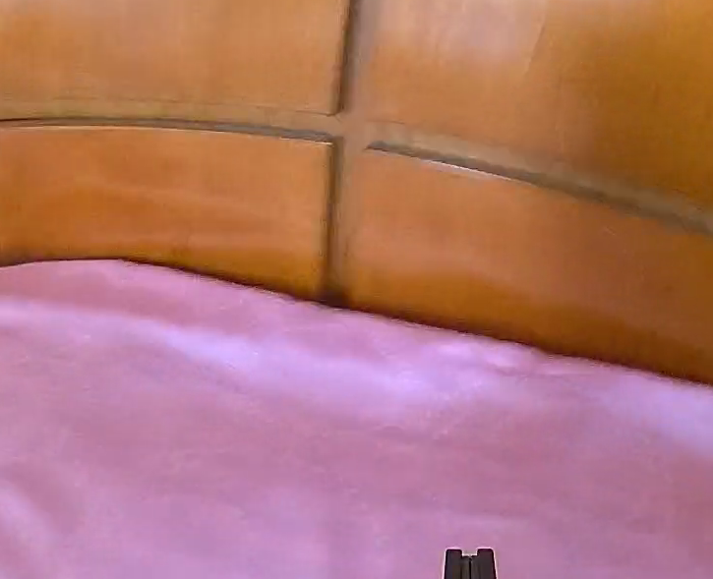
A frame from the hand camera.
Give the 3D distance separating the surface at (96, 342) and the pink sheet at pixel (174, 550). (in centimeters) approx. 16.0 cm
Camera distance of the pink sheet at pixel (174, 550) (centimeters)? approx. 22.6 cm
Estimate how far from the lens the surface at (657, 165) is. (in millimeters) approx. 328 mm
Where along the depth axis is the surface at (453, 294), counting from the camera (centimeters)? approx. 40.4 cm
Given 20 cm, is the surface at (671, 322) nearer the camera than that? no
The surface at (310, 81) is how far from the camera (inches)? approx. 14.7 in
